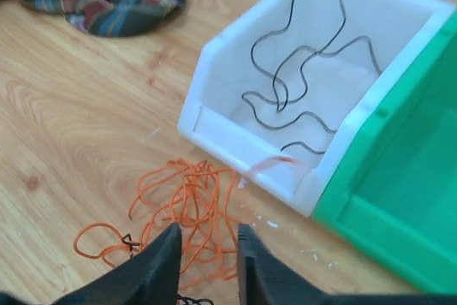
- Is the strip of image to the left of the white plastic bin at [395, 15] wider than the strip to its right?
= yes
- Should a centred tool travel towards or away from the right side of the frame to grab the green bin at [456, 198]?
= towards
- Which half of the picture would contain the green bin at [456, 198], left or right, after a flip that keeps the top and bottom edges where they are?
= left
